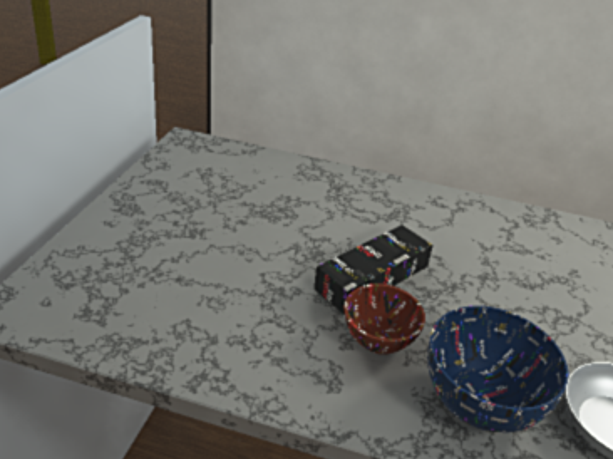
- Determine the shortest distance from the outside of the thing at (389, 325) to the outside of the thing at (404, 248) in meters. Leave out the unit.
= 0.008
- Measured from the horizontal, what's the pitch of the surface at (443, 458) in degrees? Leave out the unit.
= 0
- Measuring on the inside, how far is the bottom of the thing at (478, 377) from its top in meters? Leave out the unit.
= 0.073
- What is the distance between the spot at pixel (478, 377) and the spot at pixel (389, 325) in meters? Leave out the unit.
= 0.128
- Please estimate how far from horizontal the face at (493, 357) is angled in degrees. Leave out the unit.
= 51
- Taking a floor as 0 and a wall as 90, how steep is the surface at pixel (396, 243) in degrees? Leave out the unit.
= 0
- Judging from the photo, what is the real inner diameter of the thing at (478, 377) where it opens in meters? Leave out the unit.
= 0.145
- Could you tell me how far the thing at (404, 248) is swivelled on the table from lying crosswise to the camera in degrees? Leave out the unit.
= 40
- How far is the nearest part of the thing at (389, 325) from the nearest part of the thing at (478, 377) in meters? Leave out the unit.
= 0.021
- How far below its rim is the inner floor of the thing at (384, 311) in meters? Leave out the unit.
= 0.045
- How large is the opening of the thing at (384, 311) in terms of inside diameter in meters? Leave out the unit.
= 0.094
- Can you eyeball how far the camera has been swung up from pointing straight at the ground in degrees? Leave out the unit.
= 54
